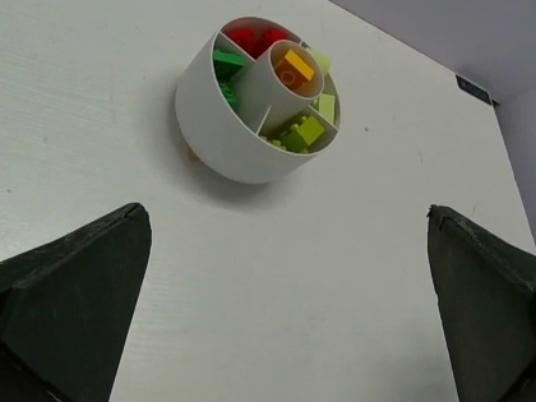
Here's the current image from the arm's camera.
<question>How distant is the legos @ (297, 68) from the gripper fingertips?</question>
<answer>0.327 m.</answer>
<question>Any dish in view?</question>
<answer>Yes.</answer>
